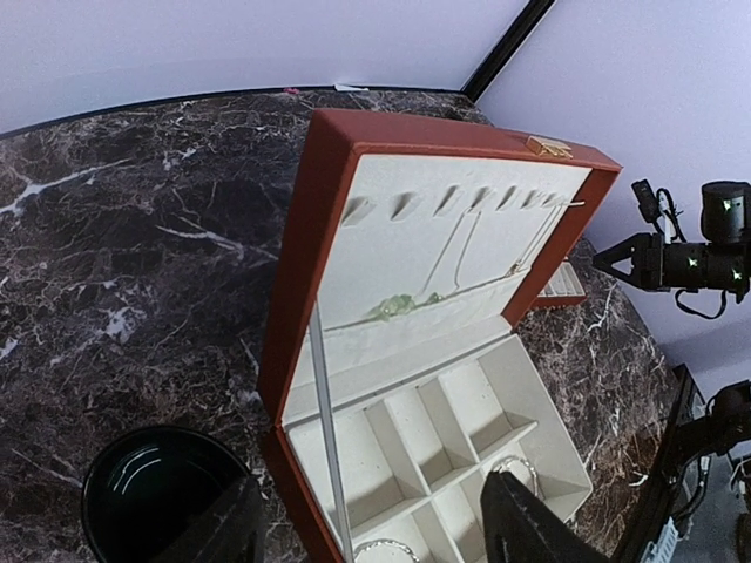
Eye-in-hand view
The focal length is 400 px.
lateral correction for the lid located at (387, 251): right: 7mm
TCP delta to the dark cup located at (154, 499): left: 135mm / down: 119mm / forward: 68mm
L/R of the green pendant located at (405, 307) w.r.t. gripper: right
fingertip plane to the green pendant located at (405, 307): 142mm
fingers to the lid located at (387, 251) forward along the approach axis: 116mm
